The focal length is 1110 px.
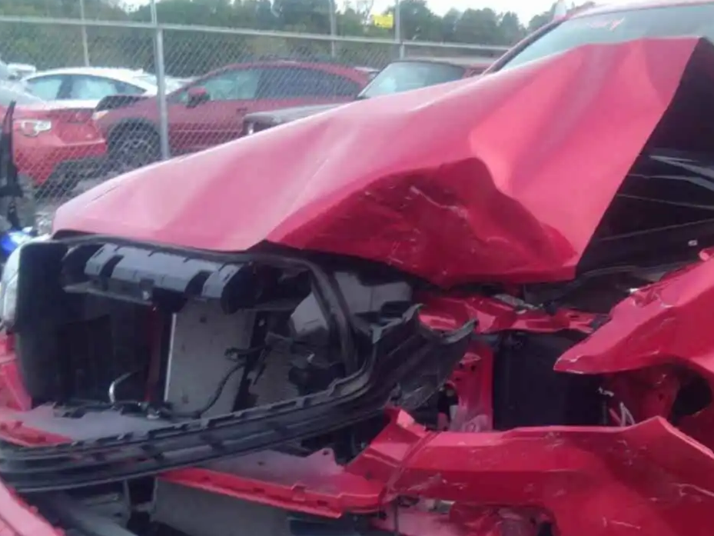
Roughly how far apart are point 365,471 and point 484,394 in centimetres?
31

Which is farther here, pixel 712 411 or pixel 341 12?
pixel 341 12

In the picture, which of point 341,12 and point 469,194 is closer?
point 469,194

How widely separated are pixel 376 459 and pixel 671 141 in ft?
3.65

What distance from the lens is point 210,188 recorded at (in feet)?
8.53

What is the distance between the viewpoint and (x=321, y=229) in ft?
7.28

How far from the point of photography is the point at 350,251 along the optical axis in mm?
2259

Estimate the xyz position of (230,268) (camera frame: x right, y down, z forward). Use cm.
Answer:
(-27, 0, 242)

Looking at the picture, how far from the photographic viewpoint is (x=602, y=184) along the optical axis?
211 centimetres

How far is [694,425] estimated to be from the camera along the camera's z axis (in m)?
2.02

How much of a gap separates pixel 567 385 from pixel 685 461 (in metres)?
0.33

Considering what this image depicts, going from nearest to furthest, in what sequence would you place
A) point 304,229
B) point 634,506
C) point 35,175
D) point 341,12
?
point 634,506 → point 304,229 → point 35,175 → point 341,12

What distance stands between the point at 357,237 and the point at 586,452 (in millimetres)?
668

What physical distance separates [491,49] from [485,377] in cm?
1337

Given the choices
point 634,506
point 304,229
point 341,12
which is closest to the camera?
point 634,506

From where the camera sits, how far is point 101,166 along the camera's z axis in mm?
11279

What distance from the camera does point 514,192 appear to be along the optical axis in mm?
2088

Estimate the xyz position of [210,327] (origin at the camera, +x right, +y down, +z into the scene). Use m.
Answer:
(-0.35, 0.15, 2.76)

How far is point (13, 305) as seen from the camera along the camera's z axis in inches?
119

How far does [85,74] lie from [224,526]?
45.1 feet

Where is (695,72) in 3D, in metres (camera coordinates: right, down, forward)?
(0.70, -0.40, 2.27)

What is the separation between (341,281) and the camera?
2356 millimetres

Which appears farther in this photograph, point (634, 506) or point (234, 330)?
point (234, 330)
